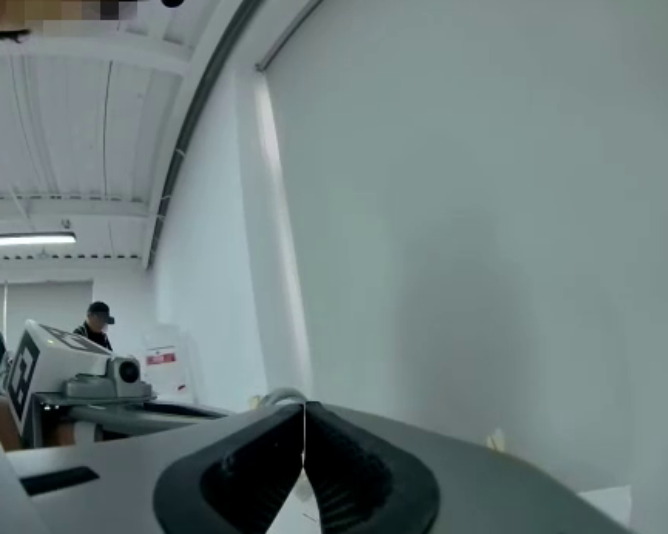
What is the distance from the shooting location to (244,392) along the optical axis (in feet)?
2.247

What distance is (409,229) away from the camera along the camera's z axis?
1.655 ft

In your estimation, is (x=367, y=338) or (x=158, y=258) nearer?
(x=367, y=338)

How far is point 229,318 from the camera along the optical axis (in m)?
0.780

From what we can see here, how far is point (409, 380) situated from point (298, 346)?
0.367 m

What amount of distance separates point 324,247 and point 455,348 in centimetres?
43.1

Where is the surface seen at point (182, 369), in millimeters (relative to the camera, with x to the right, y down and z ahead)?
(-931, 631, 1180)

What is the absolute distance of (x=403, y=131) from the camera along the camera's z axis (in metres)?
0.522

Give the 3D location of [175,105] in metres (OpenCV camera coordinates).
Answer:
(-1.000, -1.093, 1.175)

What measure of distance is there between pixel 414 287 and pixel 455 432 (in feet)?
1.031

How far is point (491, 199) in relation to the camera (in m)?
0.392

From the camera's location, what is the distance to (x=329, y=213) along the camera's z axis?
67.9 cm

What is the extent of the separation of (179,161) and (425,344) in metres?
2.286

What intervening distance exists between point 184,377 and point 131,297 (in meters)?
3.097

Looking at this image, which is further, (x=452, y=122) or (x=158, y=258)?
(x=158, y=258)

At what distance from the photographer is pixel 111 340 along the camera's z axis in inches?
104.56

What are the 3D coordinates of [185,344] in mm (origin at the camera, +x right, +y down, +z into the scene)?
(-942, 491, 1259)

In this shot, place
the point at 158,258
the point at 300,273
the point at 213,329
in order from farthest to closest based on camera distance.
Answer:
the point at 158,258, the point at 213,329, the point at 300,273

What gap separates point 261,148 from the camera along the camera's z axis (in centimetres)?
87.2

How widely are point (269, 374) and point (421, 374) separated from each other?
0.408 m

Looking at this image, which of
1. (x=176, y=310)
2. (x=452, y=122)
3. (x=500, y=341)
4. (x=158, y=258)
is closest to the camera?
(x=500, y=341)

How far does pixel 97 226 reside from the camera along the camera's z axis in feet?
7.063

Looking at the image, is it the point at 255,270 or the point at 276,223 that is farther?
the point at 276,223
